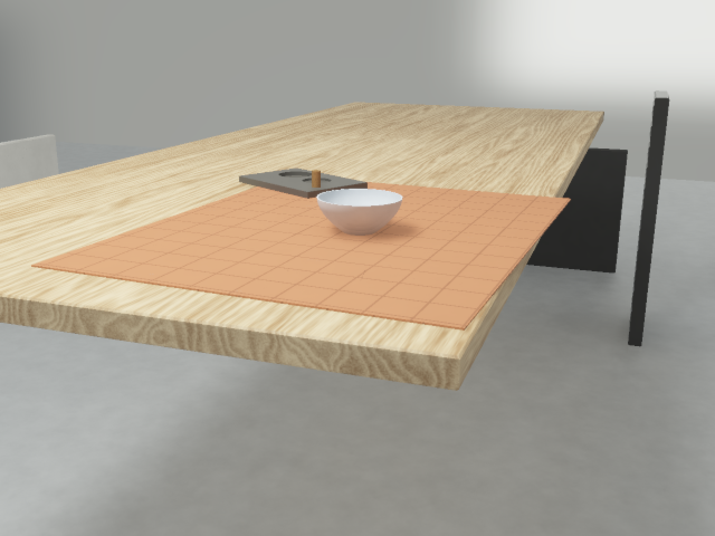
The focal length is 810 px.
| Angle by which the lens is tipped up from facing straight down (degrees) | 73 degrees |
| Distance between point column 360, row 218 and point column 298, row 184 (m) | 0.30 m |
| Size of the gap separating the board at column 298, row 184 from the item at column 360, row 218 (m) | 0.15 m |
